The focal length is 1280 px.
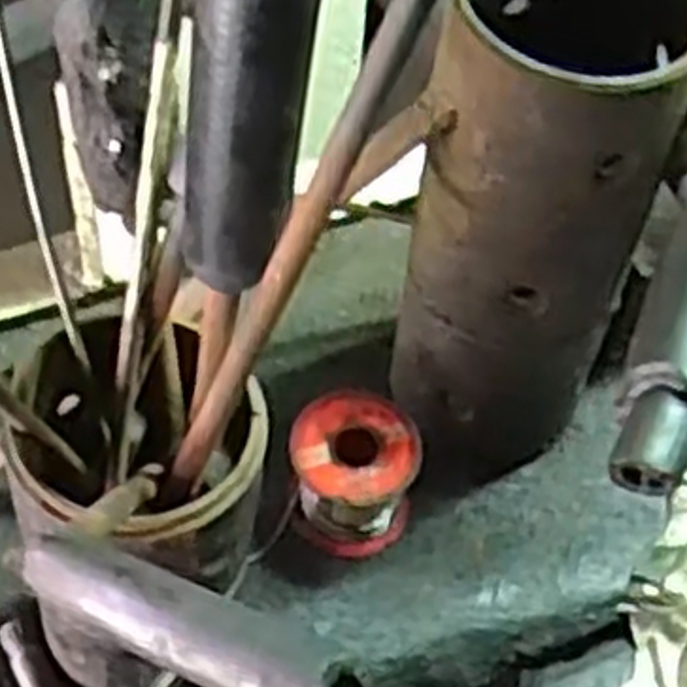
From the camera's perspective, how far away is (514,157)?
0.441 meters

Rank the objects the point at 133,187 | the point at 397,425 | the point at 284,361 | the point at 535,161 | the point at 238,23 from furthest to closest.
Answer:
the point at 284,361 → the point at 397,425 → the point at 535,161 → the point at 133,187 → the point at 238,23

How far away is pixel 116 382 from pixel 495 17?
0.666ft

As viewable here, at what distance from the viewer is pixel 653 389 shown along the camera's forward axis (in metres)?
0.343

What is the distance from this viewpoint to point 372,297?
2.177 ft

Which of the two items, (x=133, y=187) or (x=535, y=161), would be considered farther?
(x=535, y=161)

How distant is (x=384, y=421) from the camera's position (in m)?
0.544

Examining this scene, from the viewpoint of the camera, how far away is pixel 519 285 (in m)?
0.494

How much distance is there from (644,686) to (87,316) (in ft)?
0.965

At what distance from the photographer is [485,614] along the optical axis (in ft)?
1.821

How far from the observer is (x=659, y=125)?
1.439 feet

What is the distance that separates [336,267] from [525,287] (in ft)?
0.600

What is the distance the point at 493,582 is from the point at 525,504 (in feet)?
0.139

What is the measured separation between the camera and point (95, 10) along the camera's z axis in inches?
13.51

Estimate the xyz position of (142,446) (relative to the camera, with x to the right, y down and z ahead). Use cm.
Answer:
(-6.7, 3.4, 42.6)

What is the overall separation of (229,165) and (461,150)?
0.154m

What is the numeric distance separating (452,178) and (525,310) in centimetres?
6.7

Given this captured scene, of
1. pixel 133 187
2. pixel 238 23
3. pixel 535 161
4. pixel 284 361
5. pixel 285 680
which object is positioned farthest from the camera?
pixel 284 361

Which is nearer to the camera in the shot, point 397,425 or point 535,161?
point 535,161

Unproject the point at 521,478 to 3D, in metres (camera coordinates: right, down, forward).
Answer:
(0.083, 0.063, 0.593)

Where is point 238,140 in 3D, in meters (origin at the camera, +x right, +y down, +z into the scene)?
(-0.025, -0.048, 0.316)

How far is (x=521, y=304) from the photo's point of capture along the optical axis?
0.502 m
